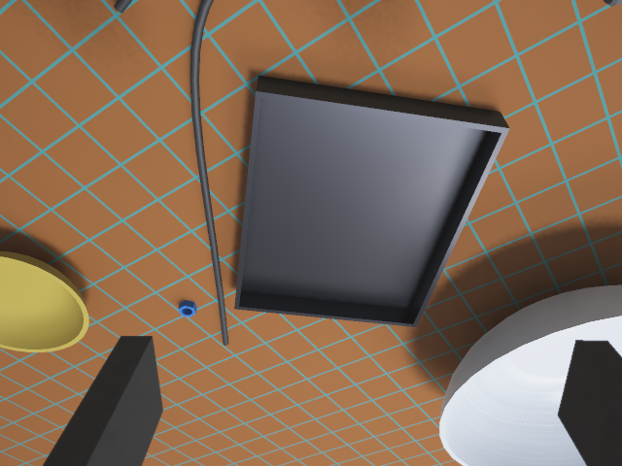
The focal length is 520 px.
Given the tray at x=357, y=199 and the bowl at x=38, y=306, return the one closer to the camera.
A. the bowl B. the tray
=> B
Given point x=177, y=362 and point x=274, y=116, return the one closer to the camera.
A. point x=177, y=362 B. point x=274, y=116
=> B
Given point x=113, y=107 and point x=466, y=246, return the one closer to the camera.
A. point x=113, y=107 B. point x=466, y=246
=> A
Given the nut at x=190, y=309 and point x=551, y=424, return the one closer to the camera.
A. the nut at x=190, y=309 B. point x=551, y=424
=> A
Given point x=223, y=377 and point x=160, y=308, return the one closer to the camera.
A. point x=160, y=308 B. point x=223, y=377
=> A
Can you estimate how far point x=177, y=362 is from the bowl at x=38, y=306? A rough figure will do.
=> 4 inches
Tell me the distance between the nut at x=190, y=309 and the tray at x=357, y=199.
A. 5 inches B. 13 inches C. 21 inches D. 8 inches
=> A
